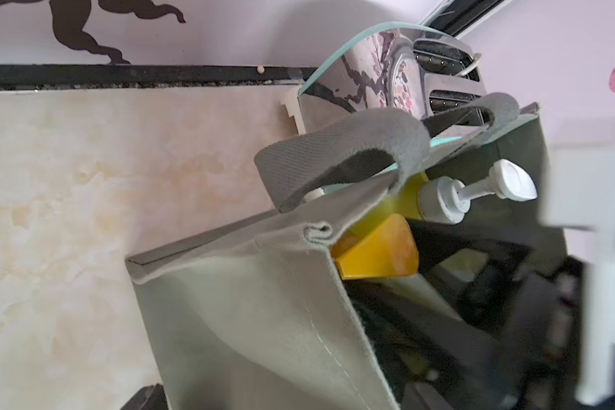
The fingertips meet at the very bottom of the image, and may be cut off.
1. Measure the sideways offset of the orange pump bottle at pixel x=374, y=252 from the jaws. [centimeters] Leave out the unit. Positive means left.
-4.9
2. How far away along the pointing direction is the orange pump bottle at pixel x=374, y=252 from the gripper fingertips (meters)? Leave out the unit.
0.086
